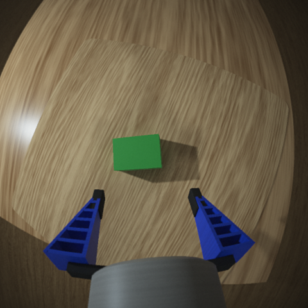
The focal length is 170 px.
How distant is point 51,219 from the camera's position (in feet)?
0.663

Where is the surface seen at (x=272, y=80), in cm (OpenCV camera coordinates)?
(17.8, -10.6, 19.9)

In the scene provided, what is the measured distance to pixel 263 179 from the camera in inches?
7.20

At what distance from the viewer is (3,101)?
0.808 ft

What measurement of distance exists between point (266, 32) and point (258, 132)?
202mm

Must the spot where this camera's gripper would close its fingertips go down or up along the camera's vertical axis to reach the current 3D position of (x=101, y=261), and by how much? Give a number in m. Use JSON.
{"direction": "down", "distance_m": 0.112}

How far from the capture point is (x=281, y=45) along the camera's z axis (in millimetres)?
886

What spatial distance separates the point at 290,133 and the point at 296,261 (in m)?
1.163

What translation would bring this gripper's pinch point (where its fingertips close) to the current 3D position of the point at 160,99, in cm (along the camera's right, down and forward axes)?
(1.3, -9.7, 8.3)

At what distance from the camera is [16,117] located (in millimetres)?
235

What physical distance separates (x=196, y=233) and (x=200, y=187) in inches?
2.16

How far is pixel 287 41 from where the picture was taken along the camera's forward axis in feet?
2.904

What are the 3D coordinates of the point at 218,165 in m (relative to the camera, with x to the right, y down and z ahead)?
(0.075, 0.014, 0.191)

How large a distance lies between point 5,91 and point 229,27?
1.474 feet

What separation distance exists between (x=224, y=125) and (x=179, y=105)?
0.060 m

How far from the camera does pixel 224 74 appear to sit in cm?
20.4

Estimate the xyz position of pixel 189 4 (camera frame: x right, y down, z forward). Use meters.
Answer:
(0.075, -0.274, 0.230)

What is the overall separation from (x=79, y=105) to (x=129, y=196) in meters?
0.143

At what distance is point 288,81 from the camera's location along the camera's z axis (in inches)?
33.52

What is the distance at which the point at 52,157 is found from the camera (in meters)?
0.214
